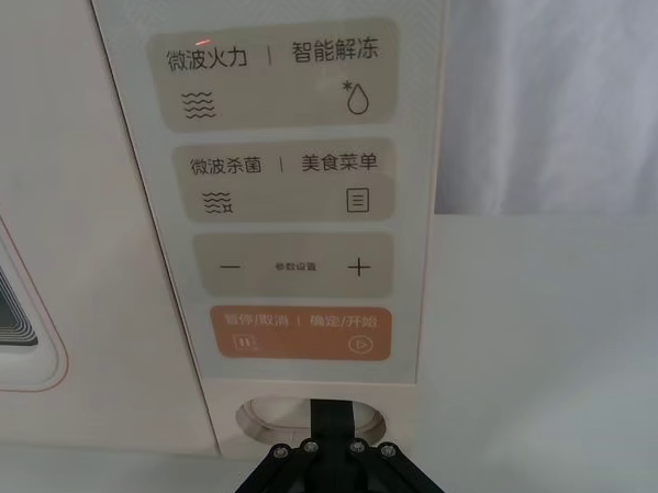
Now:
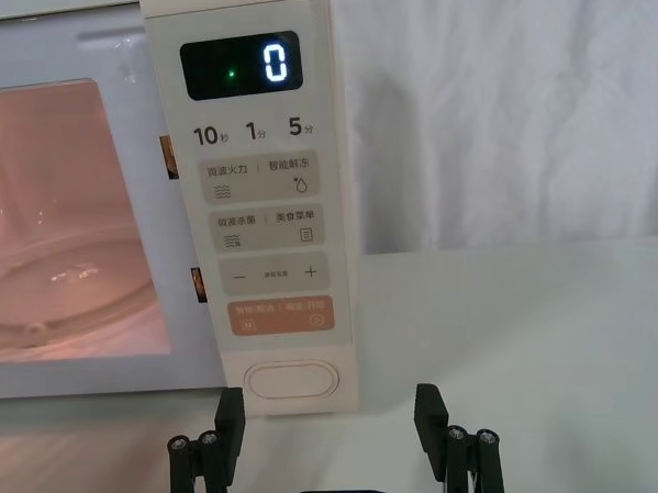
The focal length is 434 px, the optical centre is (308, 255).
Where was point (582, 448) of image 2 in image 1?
out of view
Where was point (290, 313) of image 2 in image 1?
[316, 331]
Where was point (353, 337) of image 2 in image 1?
[418, 374]
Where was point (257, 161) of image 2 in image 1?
[269, 42]
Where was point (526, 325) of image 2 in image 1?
[648, 338]
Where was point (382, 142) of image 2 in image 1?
[448, 67]
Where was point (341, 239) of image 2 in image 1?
[423, 214]
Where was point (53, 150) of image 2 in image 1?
hidden
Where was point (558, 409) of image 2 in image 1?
out of view
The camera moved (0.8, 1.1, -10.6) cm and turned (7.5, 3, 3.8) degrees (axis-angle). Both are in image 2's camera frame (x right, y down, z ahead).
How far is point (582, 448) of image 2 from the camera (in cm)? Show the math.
Match in image 1: out of view, so can't triangulate
Depth ≈ 25.1 cm
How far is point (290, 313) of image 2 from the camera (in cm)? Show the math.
Match in image 1: (316, 331)
Lens distortion: small
With the camera's turn undone = (316, 331) rotated by (-7.5, -3, -3.8) degrees = (300, 391)
Disparity in y = 391 - 313 = 78 px
Pixels from centre = 391 - 255 = 136 px
Depth = (focal length · move down - pixels from centre · move ahead) / disparity = (434 · 1.1 - 136 · (-10.6)) / 78 = (477.4 - (-1441.6)) / 78 = 1919 / 78 = 24.6 cm
